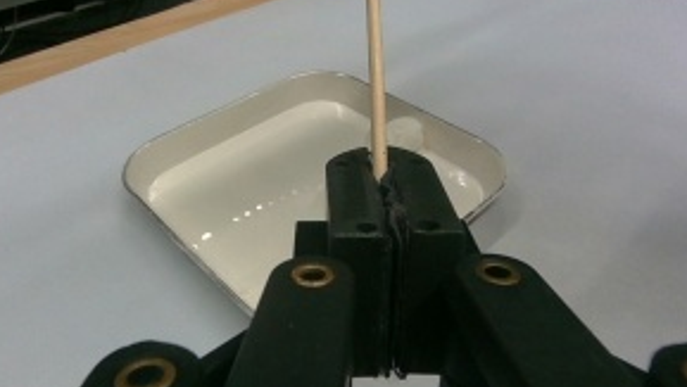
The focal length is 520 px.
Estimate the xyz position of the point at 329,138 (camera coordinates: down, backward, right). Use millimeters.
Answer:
(-32, -301, -8)

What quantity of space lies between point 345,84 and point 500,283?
0.263m

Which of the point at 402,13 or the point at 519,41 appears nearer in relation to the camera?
the point at 519,41

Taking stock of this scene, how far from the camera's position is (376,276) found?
77 mm

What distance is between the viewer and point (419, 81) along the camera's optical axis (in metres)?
0.352

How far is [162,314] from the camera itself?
21.3cm

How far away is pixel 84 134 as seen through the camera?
0.310m

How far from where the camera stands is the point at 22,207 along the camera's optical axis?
26.2cm

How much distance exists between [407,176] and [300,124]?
0.227 metres

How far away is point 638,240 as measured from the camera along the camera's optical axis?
24.2 cm

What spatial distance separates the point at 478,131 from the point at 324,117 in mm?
93

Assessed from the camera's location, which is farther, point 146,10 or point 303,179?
point 146,10

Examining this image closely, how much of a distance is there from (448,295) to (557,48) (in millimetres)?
362

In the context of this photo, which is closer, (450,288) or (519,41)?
(450,288)

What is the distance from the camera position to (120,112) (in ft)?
1.075

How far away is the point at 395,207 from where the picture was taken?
0.084 meters

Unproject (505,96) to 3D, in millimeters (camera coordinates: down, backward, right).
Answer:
(-63, -336, 105)
